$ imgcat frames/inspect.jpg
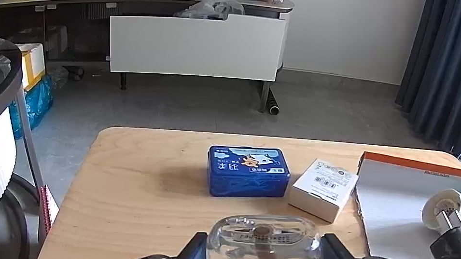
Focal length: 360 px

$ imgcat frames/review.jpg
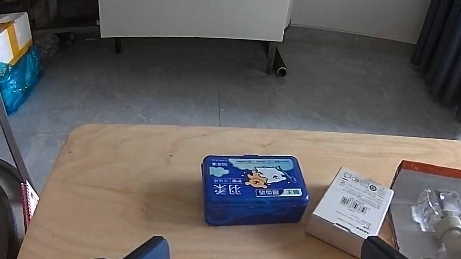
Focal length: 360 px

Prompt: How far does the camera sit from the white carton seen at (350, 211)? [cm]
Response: 29.9 centimetres.

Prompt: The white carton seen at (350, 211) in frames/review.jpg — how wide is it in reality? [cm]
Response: 5.7 centimetres.

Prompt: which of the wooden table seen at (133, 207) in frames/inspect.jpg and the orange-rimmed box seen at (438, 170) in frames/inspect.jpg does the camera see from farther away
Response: The orange-rimmed box.

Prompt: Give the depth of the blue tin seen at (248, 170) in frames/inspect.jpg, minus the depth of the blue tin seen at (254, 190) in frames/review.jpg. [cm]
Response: 9.0 centimetres.

